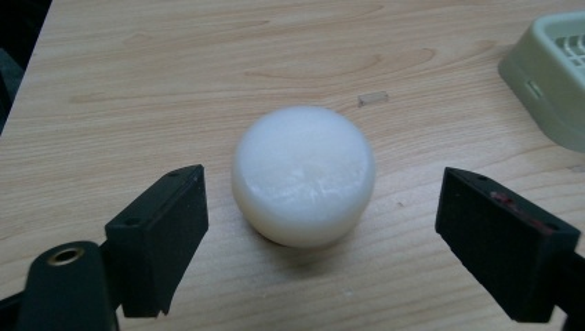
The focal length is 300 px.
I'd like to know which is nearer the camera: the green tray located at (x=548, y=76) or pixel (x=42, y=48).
the green tray located at (x=548, y=76)
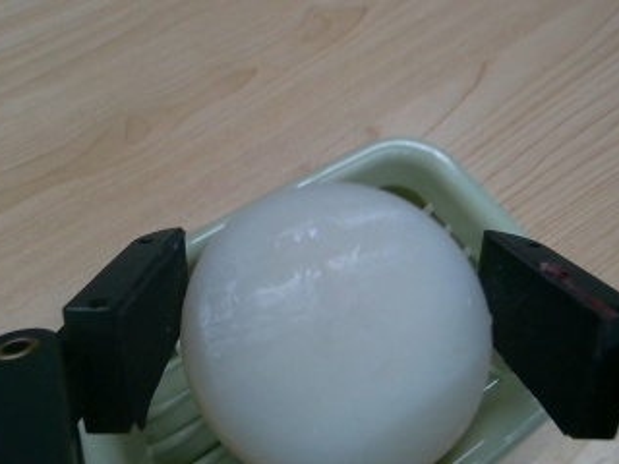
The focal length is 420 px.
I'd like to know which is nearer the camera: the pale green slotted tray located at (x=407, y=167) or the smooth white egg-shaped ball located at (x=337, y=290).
the smooth white egg-shaped ball
